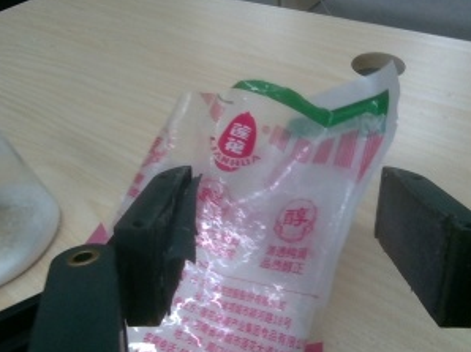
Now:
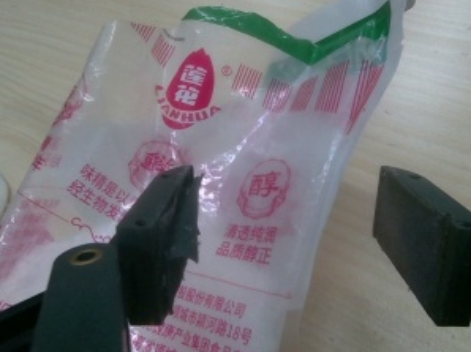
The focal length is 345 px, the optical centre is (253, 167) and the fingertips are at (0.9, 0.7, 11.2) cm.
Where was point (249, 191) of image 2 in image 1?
[284, 221]
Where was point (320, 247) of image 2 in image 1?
[339, 265]
